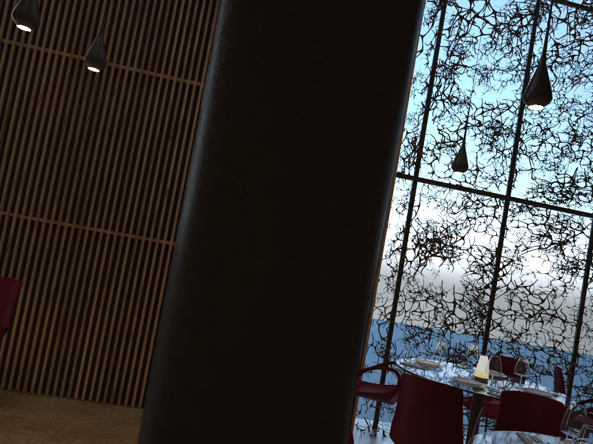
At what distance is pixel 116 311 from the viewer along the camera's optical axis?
5.86 meters

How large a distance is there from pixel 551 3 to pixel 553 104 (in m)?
4.01

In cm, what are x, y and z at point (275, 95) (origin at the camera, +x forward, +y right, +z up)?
(62, -2, 17)

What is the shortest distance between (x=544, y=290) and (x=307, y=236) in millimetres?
7438

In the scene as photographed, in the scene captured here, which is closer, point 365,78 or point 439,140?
point 365,78

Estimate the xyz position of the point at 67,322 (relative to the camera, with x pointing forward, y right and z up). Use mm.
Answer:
(5781, -2579, -983)

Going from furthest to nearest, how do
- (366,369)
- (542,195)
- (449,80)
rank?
(542,195)
(449,80)
(366,369)

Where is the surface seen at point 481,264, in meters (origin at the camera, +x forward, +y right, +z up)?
(7.03, 2.54, -0.39)

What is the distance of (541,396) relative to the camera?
12.8 ft

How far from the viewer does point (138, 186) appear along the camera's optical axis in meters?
5.95

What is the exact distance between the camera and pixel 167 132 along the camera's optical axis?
6.07 metres

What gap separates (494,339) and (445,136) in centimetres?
287

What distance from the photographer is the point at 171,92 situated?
604cm

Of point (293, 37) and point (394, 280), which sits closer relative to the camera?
point (293, 37)

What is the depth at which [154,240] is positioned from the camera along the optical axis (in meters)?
5.96

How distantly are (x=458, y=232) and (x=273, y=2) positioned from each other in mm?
6752

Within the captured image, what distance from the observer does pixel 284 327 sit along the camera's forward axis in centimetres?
61

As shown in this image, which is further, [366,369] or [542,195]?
[542,195]

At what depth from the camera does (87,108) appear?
5.94 metres

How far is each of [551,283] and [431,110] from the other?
116 inches

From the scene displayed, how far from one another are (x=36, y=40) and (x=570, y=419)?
6.28 m

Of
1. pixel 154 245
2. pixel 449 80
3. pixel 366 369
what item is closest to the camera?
pixel 366 369

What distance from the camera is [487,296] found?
23.1ft
